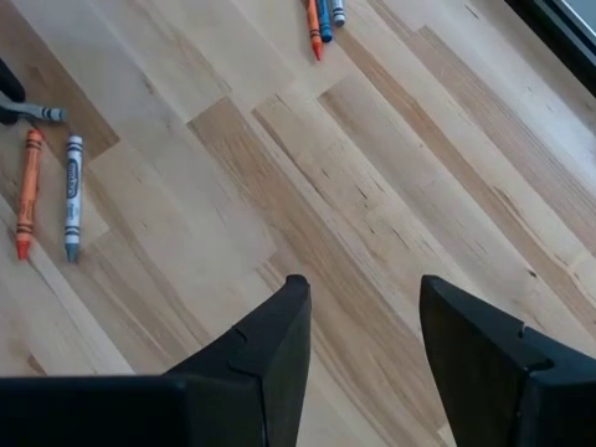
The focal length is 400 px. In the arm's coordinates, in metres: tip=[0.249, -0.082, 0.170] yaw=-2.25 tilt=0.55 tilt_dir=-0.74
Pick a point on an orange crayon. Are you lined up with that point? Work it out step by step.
Orange crayon: pixel (25, 216)
Going straight down, the gripper lands at: (337, 298)
Error right in the picture ≈ -0.217 m
Error up in the picture ≈ 0.054 m
Picture right, in the arm's axes = (cos(yaw), sin(yaw)) = (cos(-2.25), sin(-2.25)) = (-0.628, -0.778)
Picture up, in the arm's axes = (-sin(yaw), cos(yaw)) = (0.778, -0.628)
Move = error right × picture right + error up × picture up = -0.217 × (-0.628, -0.778) + 0.054 × (0.778, -0.628) = (0.178, 0.135) m
New position = tip + move = (0.249, -0.082) + (0.178, 0.135) = (0.427, 0.053) m
Distance to move = √(0.178² + 0.135²) = 0.223 m
Lined up (within 0.02 m)? 0.223 ≥ 0.02, so no
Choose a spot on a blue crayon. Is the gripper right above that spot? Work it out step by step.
Blue crayon: pixel (327, 31)
Going straight down, the gripper lands at: (337, 298)
Error right in the picture ≈ -0.009 m
Error up in the picture ≈ 0.207 m
Picture right, in the arm's axes = (cos(yaw), sin(yaw)) = (cos(-2.25), sin(-2.25)) = (-0.628, -0.778)
Picture up, in the arm's axes = (-sin(yaw), cos(yaw)) = (0.778, -0.628)
Move = error right × picture right + error up × picture up = -0.009 × (-0.628, -0.778) + 0.207 × (0.778, -0.628) = (0.167, -0.123) m
New position = tip + move = (0.249, -0.082) + (0.167, -0.123) = (0.416, -0.205) m
Distance to move = √(0.167² + (-0.123)²) = 0.207 m
Lined up (within 0.02 m)? 0.207 ≥ 0.02, so no
